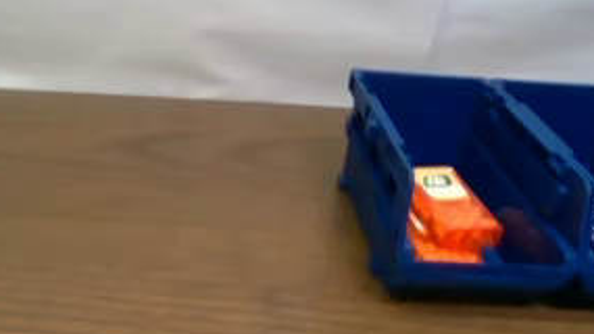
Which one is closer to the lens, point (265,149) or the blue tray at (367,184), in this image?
blue tray at (367,184)

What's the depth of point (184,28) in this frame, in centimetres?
58.1

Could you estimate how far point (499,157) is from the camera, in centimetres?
46.7

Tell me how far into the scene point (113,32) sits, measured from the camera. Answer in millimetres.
573

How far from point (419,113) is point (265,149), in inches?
4.8

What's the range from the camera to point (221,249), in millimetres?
420

